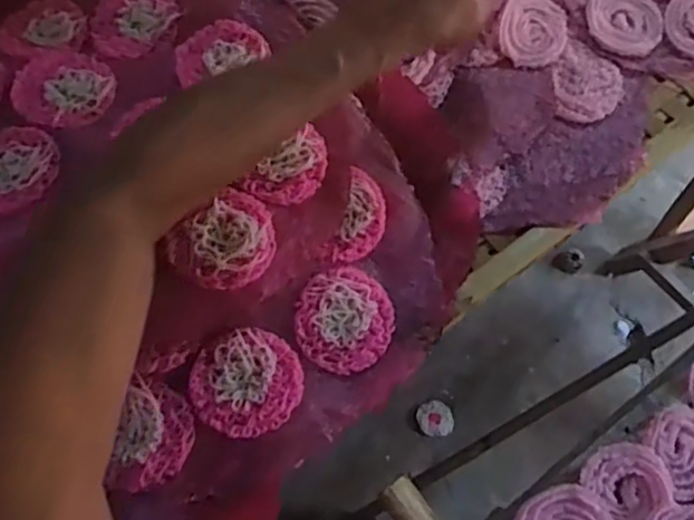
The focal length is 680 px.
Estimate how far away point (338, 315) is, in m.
0.52
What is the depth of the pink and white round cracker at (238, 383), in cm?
50.0
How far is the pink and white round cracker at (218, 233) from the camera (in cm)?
50.5
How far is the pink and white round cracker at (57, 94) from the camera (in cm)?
55.1
